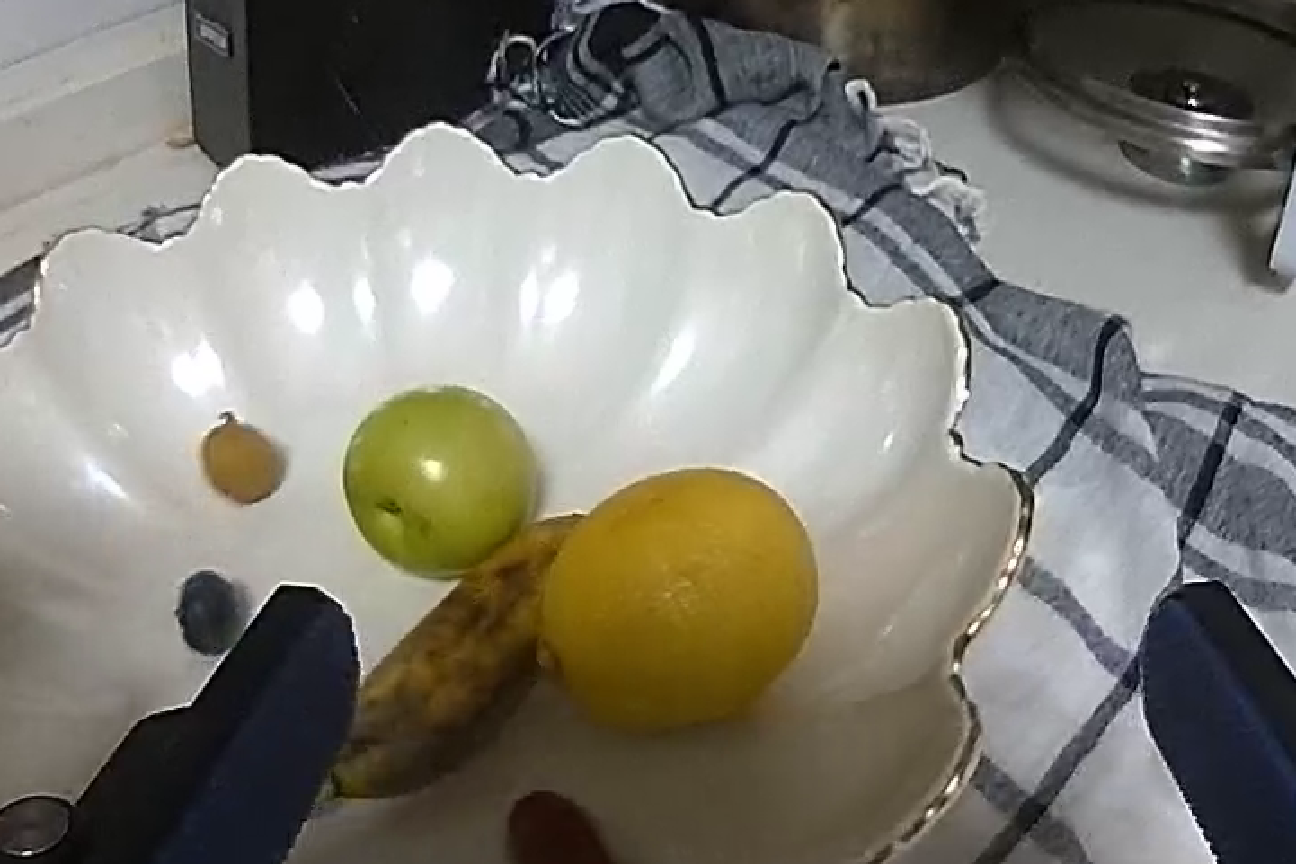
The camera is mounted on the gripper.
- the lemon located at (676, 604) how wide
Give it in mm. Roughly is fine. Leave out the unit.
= 58
